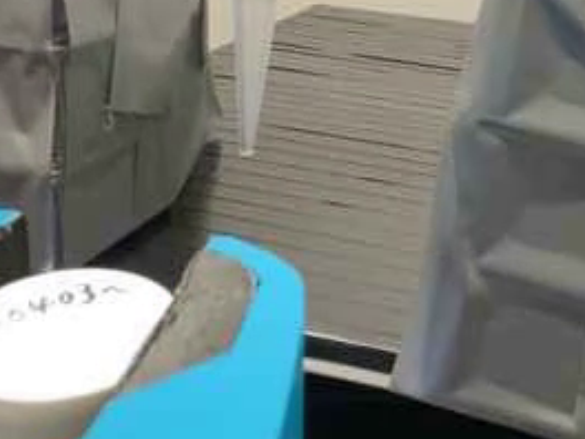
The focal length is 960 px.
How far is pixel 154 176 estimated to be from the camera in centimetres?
33.9

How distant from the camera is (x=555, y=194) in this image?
209 mm

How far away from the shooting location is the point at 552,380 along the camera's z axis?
0.744 feet

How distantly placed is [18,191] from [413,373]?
0.418 ft

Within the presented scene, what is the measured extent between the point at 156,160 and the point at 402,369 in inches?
5.26

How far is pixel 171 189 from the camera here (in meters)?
0.355

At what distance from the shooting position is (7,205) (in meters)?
0.292

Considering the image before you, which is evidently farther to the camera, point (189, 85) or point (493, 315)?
point (189, 85)

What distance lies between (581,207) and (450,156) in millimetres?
31

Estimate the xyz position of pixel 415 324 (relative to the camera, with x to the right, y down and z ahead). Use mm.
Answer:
(30, 26, 238)

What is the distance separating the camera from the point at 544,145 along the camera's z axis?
0.206 m

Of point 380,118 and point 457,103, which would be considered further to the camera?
point 380,118

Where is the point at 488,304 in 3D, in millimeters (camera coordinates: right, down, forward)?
(46, 20, 226)

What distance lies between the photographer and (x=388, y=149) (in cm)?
43.5

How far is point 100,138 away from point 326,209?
10.0 cm

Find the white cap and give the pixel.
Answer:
(56,362)

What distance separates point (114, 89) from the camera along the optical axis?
29.9cm

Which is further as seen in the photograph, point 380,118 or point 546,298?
point 380,118
